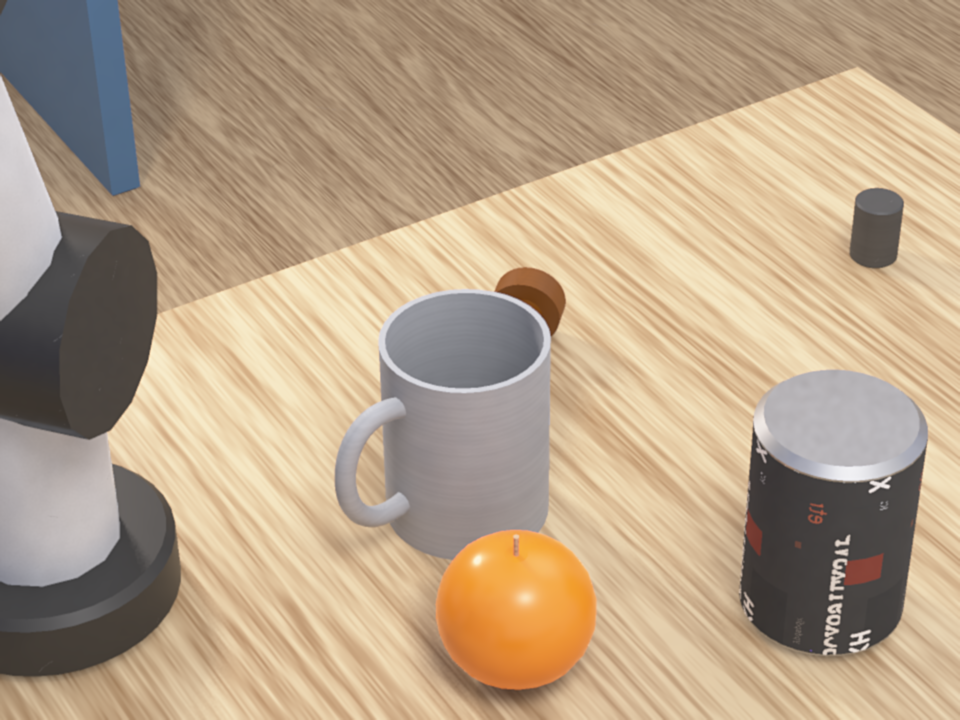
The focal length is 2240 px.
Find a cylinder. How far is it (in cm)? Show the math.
Location: (876, 227)
Edges: (872, 267), (880, 188)
Apparent size = √((880 - 872)² + (267 - 188)²) = 79 px
Real size ≈ 4.3 cm
Depth = focal length · real size / apparent size = 2240 · 4.3 / 79 = 121.9 cm
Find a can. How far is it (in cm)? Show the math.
Location: (831, 511)
Edges: (821, 655), (845, 370)
Apparent size = √((845 - 821)² + (655 - 370)²) = 286 px
Real size ≈ 12.6 cm
Depth = focal length · real size / apparent size = 2240 · 12.6 / 286 = 98.7 cm
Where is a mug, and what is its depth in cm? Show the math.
Location: (456, 435)
Edges: (440, 557), (444, 291)
Apparent size = √((444 - 440)² + (557 - 291)²) = 266 px
Real size ≈ 12.4 cm
Depth = focal length · real size / apparent size = 2240 · 12.4 / 266 = 104.4 cm
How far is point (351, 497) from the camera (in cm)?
100.8
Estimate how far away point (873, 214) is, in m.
1.208
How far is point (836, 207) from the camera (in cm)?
127.8
